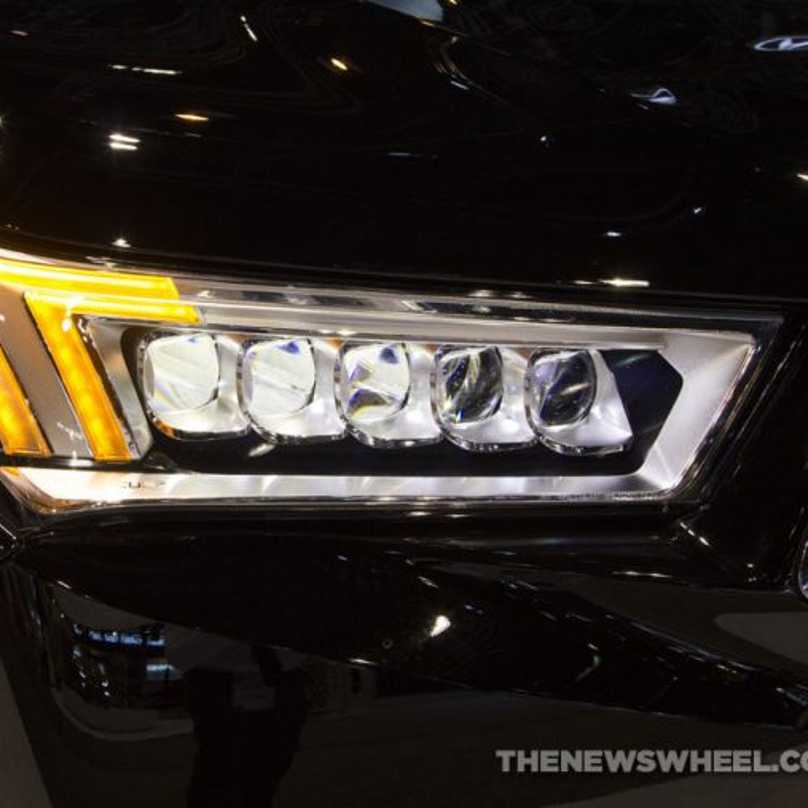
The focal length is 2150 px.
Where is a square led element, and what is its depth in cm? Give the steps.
Pixel: (192, 384)
Edge pixels: (158, 337), (225, 434)
Span in pixels = √((225 − 158)² + (434 − 337)²) = 118 px
Real span ≈ 8.0 cm
Depth = focal length × real span / span in pixels = 2150 × 8.0 / 118 = 145.8 cm
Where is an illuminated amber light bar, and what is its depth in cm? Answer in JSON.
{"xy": [53, 327], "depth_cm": 144.4}
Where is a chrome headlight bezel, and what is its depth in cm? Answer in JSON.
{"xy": [319, 308], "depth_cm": 143.7}
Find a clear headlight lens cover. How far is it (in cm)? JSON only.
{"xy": [274, 376], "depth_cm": 145.6}
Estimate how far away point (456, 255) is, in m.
1.43
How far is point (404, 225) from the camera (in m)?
1.43
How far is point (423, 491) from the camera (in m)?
1.45
